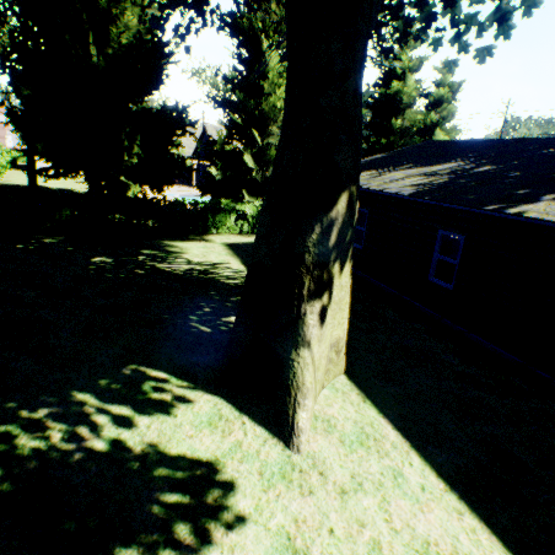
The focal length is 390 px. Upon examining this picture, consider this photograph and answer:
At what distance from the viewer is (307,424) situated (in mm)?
6094

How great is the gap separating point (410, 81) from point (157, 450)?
27.8 m

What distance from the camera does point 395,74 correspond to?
86.2 ft

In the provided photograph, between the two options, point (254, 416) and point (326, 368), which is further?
point (326, 368)

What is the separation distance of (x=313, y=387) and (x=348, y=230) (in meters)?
2.74

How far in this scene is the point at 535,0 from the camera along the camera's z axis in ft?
36.9

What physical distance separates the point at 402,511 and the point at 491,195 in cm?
751

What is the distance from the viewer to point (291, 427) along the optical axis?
6.05 meters

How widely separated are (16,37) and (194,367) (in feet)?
84.8

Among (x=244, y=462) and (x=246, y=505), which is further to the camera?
(x=244, y=462)

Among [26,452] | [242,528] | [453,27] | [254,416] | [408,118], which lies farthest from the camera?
[408,118]

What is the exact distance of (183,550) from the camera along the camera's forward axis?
4248 millimetres

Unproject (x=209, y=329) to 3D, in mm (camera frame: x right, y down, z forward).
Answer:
(-1688, 1304, 9720)

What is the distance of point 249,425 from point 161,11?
30.2ft

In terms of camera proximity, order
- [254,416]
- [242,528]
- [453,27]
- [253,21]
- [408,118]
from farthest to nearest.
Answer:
[408,118] → [253,21] → [453,27] → [254,416] → [242,528]

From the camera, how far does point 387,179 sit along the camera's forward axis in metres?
13.6

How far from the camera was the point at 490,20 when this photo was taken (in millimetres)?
11591

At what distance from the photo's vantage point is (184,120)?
2568 centimetres

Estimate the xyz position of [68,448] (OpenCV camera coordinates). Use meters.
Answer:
(-2.94, 2.41, 5.49)

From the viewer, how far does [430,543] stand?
4639mm

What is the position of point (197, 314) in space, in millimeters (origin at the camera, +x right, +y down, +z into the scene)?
(-2159, 1018, 10533)

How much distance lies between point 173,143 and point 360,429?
23.7 metres
